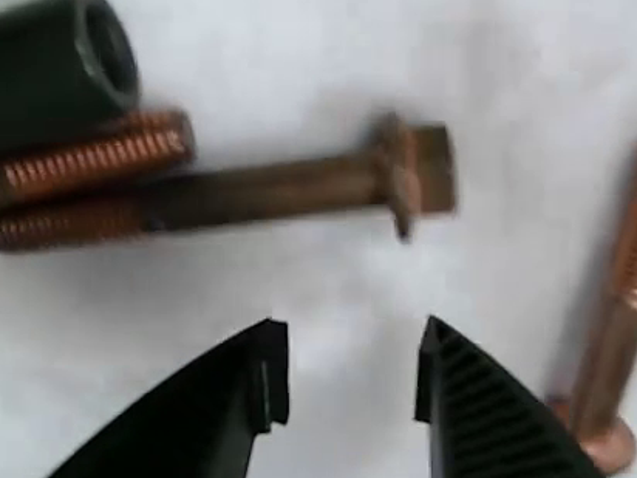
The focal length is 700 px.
Q: Depth of the dark bolt at pixel (231, 197) from the viewer? Use mm. No need to be exact.
A: 106
Q: Depth of the surface at (262, 5) from the viewer? Use mm. No need to be exact.
A: 101
Q: Depth of the surface at (85, 379) from the viewer? Use mm. No need to be exact.
A: 143
Q: Depth of the surface at (464, 240) from the viewer? Use mm. No need to be exact.
A: 125
Q: Depth of the surface at (538, 109) from the viewer? Use mm. No need to be exact.
A: 111
Q: Depth of the surface at (136, 311) from the viewer? Use mm. No need to be exact.
A: 133
